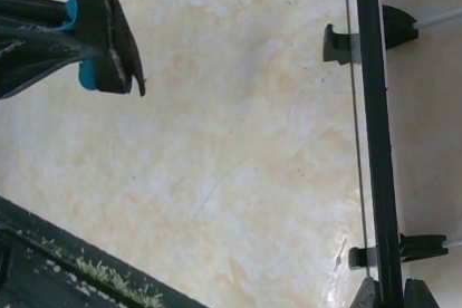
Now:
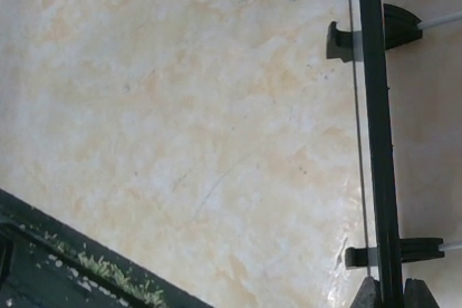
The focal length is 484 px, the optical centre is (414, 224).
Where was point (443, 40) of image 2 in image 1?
[439, 41]
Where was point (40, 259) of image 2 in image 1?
[38, 264]
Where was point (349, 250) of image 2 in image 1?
[352, 250]
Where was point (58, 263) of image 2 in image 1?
[56, 269]
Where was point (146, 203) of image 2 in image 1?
[144, 207]
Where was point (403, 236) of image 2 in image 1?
[406, 234]
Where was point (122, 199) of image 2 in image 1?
[120, 203]
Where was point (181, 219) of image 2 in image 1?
[179, 222]
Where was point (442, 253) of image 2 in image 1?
[445, 250]
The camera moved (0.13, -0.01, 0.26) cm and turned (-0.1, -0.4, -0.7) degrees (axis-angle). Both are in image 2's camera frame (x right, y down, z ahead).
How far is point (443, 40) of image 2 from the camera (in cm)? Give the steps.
Same point in image 1: (439, 41)
Lens distortion: small
Without the rotation = (439, 41) rotated by (0.1, 0.4, 0.7) degrees = (445, 40)
Shift in x = 445 - 443 = 2 px, too small to triangulate
Depth: about 33.1 cm
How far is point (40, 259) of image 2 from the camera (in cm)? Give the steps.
Same point in image 1: (38, 264)
Lens distortion: too large to triangulate
Depth: about 55.6 cm
